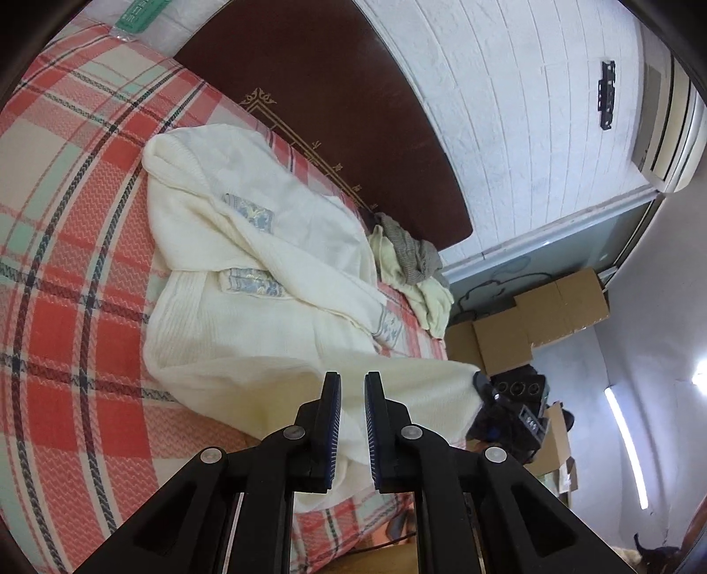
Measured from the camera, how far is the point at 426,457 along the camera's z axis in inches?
2.59

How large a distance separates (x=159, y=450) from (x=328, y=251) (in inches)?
12.34

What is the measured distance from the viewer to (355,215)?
529mm

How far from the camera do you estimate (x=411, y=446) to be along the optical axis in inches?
2.83

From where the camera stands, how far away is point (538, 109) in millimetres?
376

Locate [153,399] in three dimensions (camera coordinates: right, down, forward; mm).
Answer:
(-123, 56, 126)

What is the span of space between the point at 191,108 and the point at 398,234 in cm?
45.6

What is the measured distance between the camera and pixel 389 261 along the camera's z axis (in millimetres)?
528

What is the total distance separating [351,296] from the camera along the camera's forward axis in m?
0.337

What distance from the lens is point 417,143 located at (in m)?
0.457

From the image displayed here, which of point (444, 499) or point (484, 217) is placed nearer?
point (444, 499)

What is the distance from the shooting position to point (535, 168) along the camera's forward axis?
0.543 m

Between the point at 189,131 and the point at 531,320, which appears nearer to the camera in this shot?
the point at 189,131

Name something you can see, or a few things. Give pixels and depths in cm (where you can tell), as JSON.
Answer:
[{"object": "red plaid bed", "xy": [66, 287]}, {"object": "cream knitted sweater", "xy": [248, 283], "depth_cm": 21.4}, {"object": "dark wooden headboard", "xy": [336, 102], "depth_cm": 35.8}]

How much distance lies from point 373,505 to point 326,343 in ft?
0.674

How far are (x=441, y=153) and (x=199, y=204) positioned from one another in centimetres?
49.4

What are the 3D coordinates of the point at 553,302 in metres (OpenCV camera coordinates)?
(1.027, -0.028, 1.135)

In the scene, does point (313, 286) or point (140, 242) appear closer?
point (140, 242)
